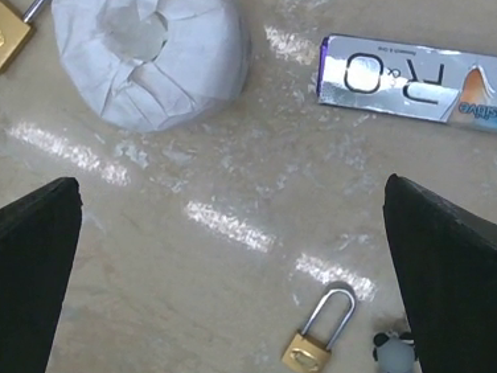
Question: Determine the axial distance between the fingertips and the brass padlock at pixel column 307, row 355. [cm]
Answer: approx. 3.2 cm

Question: Measure how far the toilet roll is from the gripper's fingertips. [cm]
Answer: approx. 16.2 cm

Question: The brass padlock at pixel column 307, row 355: left or right of the hand?
Answer: right

